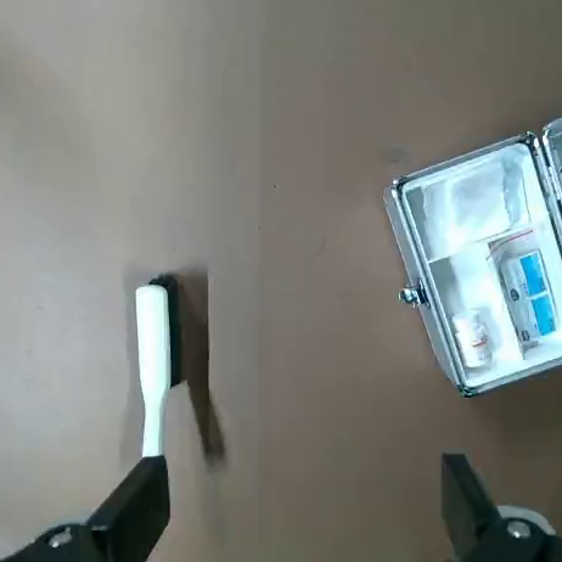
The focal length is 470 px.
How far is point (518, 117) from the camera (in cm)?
59.3
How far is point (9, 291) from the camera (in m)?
0.620
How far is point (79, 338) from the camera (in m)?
0.628
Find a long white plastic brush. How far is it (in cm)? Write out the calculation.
Position in the image: (153, 327)
Edges: (140, 370), (170, 369)
Apparent size = √((170 - 140)² + (370 - 369)²) = 30 px
True size ≈ 4.0 cm
Depth = focal length × true size / apparent size = 470 × 4.0 / 30 = 62.7 cm
